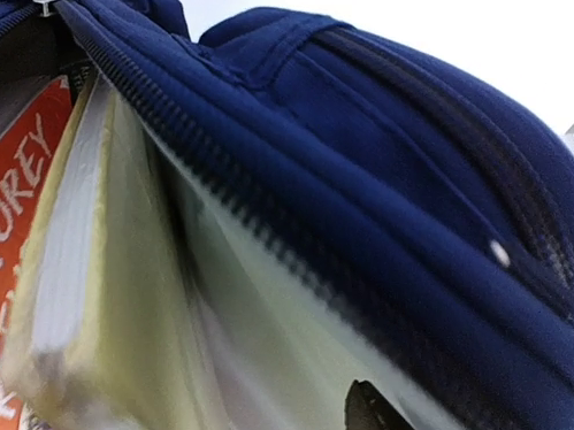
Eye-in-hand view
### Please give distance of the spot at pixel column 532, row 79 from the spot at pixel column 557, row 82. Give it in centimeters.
It's about 6.9 centimeters.

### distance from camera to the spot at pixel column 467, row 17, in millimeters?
Around 442 millimeters.

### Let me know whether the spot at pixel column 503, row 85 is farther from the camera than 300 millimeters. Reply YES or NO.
YES

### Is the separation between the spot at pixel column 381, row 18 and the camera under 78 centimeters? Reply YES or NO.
YES

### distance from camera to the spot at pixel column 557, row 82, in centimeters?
59.0 centimeters.

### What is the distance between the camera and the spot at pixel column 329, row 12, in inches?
Roughly 16.8 inches from the viewpoint.

